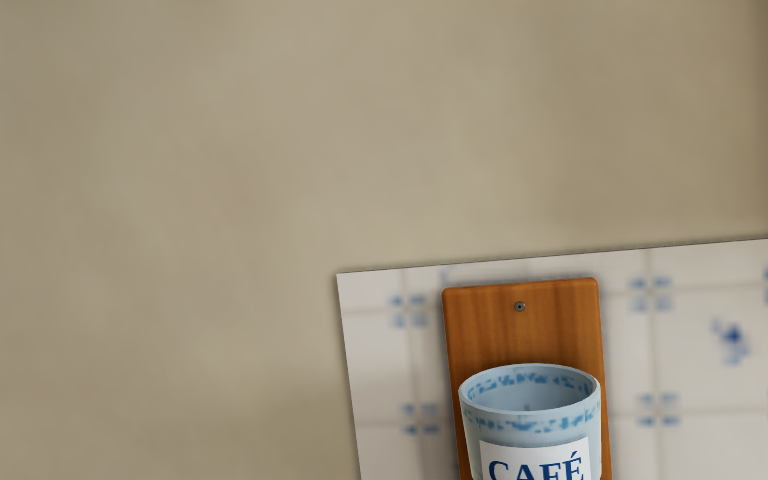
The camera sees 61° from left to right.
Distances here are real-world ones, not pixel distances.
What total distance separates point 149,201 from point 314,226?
6.82 inches

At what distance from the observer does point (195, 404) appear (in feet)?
2.249

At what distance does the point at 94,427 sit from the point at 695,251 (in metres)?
0.632

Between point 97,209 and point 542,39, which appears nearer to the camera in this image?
point 542,39

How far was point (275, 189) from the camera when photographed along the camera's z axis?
2.094ft

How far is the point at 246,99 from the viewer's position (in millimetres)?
630

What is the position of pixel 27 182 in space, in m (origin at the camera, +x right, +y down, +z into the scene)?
(-0.371, -0.060, 0.683)

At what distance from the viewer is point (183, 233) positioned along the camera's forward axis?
66.1cm

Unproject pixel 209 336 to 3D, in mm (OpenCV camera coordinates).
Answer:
(-179, 99, 672)

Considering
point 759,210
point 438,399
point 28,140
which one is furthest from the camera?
point 28,140

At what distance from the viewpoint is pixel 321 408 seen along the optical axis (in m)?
0.662

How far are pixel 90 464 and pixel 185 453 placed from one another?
114 mm

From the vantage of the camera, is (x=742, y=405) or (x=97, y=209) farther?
(x=97, y=209)

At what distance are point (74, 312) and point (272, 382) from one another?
0.743 feet

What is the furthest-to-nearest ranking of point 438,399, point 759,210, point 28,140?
point 28,140 > point 438,399 > point 759,210

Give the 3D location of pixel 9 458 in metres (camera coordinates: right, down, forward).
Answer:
(-0.419, 0.245, 0.735)

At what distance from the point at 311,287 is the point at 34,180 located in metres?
0.313

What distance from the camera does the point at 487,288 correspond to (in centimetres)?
59.5

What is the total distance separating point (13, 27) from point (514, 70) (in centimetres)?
49.9

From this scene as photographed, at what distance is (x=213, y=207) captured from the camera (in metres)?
0.652

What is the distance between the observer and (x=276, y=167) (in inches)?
24.99

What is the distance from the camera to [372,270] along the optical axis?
63.0 centimetres
